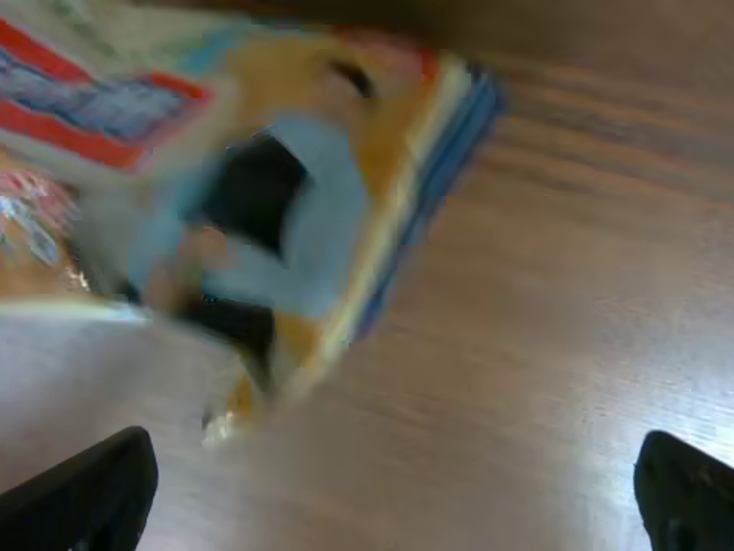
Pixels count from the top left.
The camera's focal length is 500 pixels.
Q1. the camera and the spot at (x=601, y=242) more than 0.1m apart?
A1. yes

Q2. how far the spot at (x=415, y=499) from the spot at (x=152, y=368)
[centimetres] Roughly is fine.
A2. around 14cm

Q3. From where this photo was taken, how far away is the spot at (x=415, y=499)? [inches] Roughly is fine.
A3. around 9in

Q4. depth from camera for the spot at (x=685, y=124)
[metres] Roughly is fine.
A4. around 0.15m

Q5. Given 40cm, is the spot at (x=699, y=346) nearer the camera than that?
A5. yes

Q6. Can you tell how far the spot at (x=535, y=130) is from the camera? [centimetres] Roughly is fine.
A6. around 16cm

